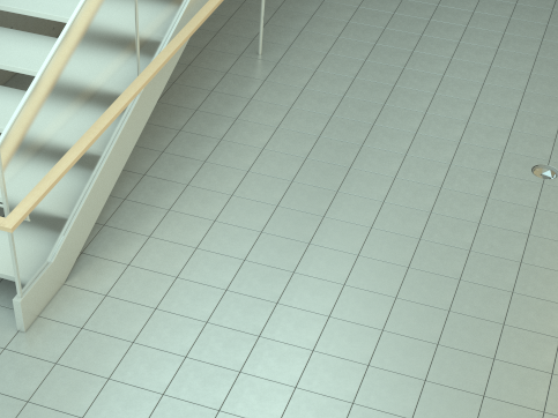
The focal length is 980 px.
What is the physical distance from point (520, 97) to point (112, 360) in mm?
4270

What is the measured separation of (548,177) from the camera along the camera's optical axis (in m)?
7.21

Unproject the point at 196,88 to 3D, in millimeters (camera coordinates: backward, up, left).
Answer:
(-7993, 906, 647)

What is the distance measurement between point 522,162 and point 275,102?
1.90m

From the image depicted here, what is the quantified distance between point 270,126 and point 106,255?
1.95m

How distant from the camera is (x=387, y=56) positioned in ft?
28.3

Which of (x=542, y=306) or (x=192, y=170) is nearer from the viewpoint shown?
(x=542, y=306)

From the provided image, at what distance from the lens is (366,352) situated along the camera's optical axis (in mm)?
5552

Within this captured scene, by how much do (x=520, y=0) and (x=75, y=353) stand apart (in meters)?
5.99

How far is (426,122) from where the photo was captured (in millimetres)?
7740

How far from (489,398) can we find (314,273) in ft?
4.56

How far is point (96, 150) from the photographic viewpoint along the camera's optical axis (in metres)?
6.05

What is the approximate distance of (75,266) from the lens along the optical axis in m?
6.05

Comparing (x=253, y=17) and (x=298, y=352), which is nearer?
(x=298, y=352)

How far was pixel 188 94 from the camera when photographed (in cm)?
791

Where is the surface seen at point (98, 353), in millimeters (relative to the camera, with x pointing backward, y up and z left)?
(-5401, -797, 1005)

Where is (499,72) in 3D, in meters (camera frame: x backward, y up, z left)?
(-8.48, 1.05, -1.76)

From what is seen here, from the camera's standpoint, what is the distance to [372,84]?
26.9 feet

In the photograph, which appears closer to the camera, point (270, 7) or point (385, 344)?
point (385, 344)

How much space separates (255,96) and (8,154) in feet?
10.5

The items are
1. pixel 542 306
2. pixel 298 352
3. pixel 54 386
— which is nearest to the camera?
pixel 54 386

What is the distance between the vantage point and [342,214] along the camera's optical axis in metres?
6.68

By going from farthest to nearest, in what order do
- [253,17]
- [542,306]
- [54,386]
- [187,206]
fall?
1. [253,17]
2. [187,206]
3. [542,306]
4. [54,386]
